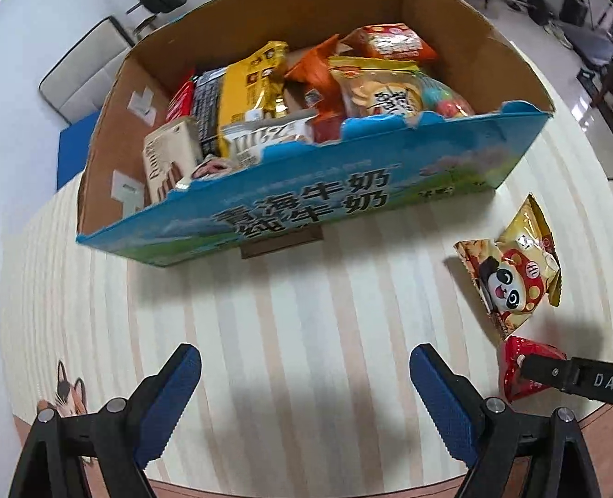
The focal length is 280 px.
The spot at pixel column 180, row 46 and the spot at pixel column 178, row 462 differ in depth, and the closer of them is the spot at pixel column 178, row 462.
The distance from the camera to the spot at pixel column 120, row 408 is 63 millimeters.
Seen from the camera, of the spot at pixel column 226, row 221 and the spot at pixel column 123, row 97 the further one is the spot at pixel column 123, row 97.
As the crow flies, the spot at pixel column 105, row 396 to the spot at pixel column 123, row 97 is 342 millimeters.
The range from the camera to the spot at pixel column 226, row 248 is 247 millimeters.
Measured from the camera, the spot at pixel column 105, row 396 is 237 millimeters away.
